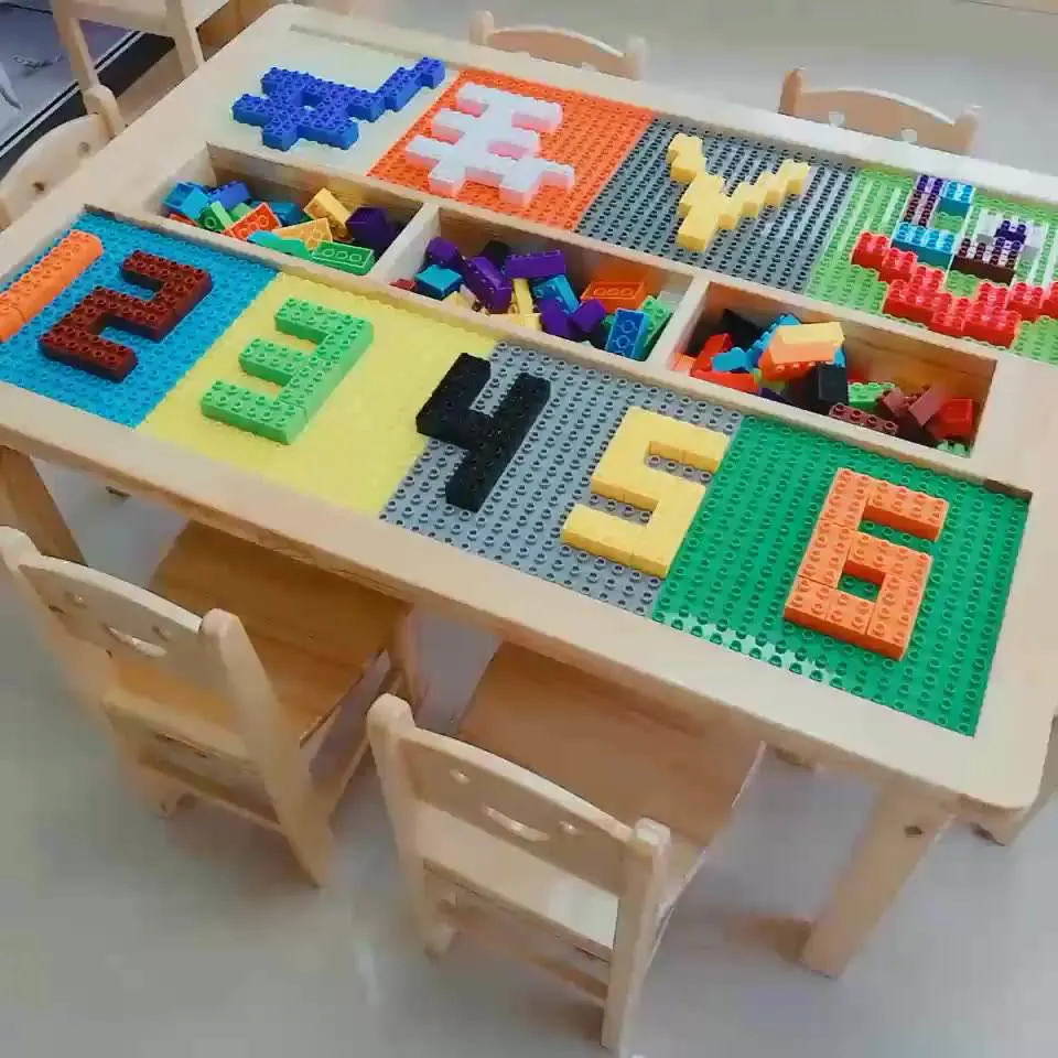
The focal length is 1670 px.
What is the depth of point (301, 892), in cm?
160.1
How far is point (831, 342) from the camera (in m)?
1.458
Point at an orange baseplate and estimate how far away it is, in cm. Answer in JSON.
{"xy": [567, 144], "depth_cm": 166.9}
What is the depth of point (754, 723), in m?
1.223
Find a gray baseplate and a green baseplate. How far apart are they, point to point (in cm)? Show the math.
Gray baseplate: at (550, 477), depth ≈ 136.0 cm
Green baseplate: at (772, 553), depth ≈ 130.7 cm
Offset in the image plane ≈ 18.3 cm
Depth offset = 136.0 − 130.7 = 5.3 cm
Total distance = √(offset in the image plane² + depth offset²) = √(18.3² + 5.3²) = 19.1 cm
